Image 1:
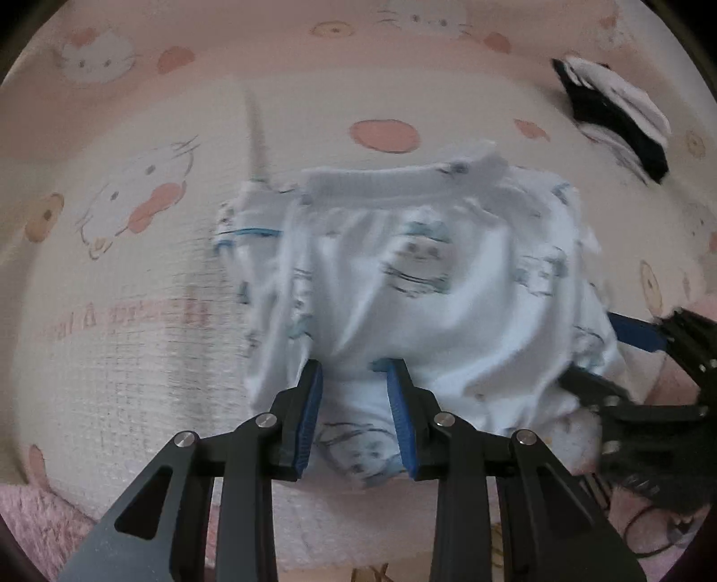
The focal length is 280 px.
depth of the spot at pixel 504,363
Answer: 110 millimeters
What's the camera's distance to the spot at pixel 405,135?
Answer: 210 millimeters
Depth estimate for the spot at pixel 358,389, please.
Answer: 118 millimeters
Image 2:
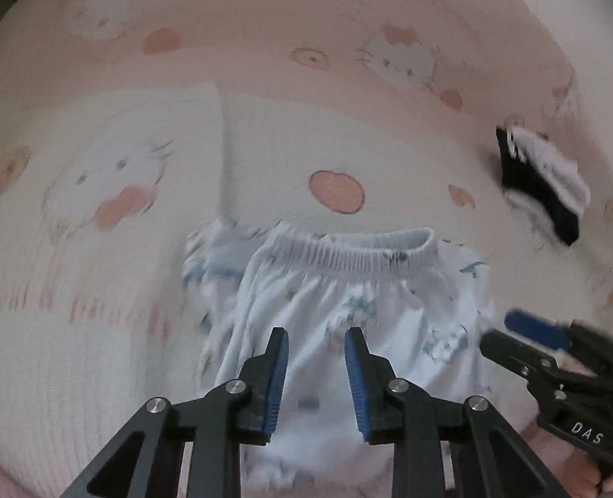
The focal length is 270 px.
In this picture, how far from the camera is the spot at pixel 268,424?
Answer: 66 millimeters
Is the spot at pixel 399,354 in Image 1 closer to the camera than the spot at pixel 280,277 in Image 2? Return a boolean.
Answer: True
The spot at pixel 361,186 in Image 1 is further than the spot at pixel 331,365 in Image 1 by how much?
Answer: 21 millimeters
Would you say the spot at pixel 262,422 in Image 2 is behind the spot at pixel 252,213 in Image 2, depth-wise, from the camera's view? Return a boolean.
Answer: False
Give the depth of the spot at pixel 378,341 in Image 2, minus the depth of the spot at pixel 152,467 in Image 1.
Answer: 98 millimeters
